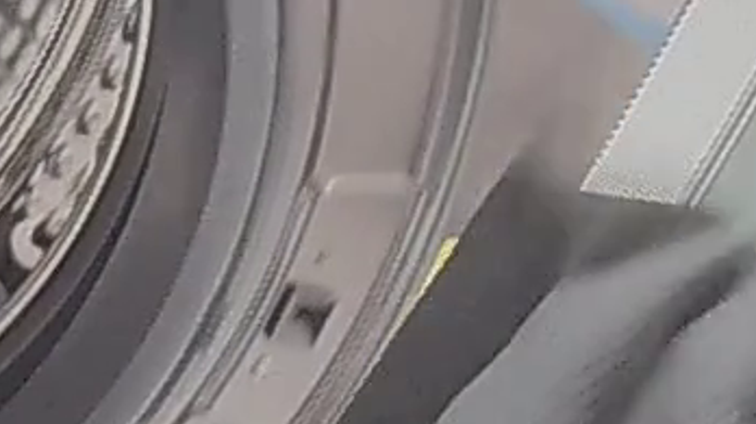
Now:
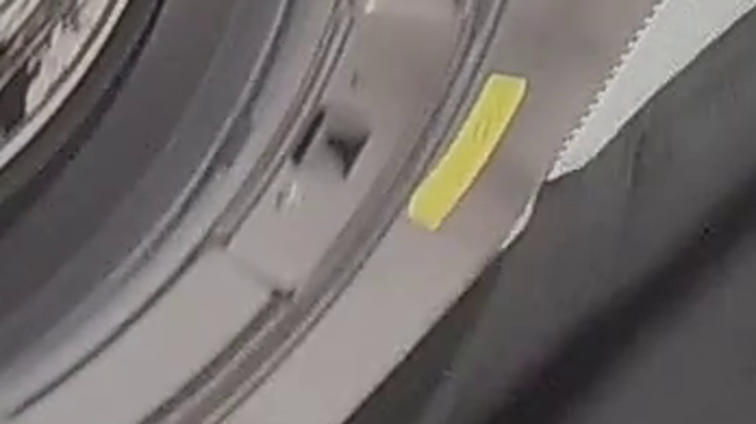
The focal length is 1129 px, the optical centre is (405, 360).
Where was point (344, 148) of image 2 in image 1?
[312, 318]
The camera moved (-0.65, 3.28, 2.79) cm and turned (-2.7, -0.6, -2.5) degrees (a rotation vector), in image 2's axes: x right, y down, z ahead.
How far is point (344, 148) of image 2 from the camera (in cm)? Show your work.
Same point in image 1: (312, 318)
Lens distortion: small
Without the rotation = (312, 318) rotated by (2.7, 0.6, 2.5) degrees = (327, 261)
Parallax in y = 261 - 148 = 113 px
Pixels from centre = 261 - 360 = -99 px
Depth = (focal length * move down - pixels from centre * move ahead) / parallax = (1129 * 3.28 - (-99) * 2.79) / 113 = (3703.12 - (-276.21)) / 113 = 3979.33 / 113 = 35.2 cm
